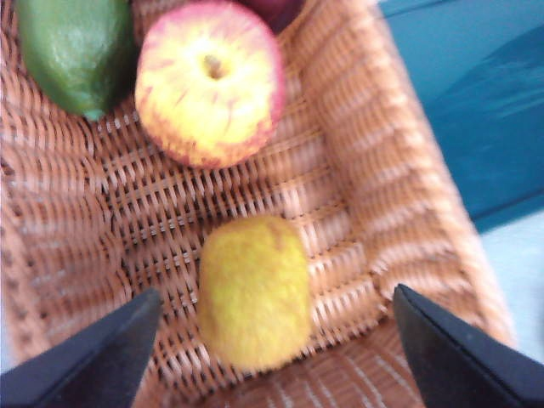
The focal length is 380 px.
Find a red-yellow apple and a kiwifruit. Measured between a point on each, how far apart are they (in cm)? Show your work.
Red-yellow apple: pixel (211, 80), depth ≈ 16.4 cm
Kiwifruit: pixel (253, 288), depth ≈ 16.3 cm
Offset in the image plane ≈ 9.0 cm
Depth offset = 16.4 - 16.3 = 0.1 cm
Straight-line distance = sqrt(offset in the image plane^2 + depth offset^2) = sqrt(9.0^2 + 0.1^2) = 9.0 cm
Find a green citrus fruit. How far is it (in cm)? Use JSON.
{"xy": [73, 52], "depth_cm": 17.9}
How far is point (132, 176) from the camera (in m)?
0.219
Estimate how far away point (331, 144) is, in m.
0.225
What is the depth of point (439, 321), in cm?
9.6
